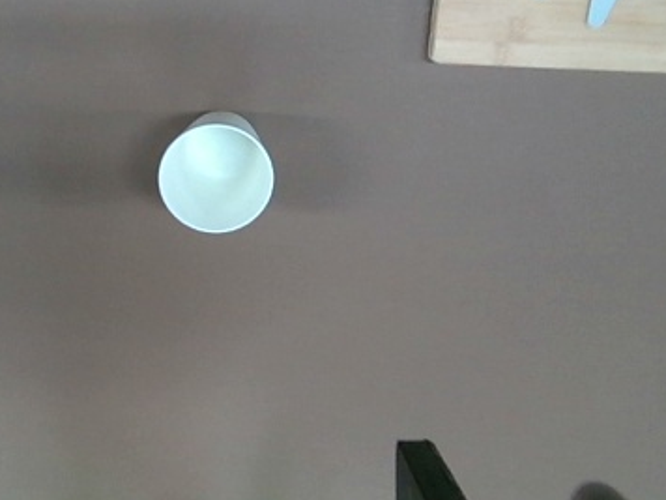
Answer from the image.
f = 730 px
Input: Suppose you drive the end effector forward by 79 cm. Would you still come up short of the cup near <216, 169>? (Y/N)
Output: N
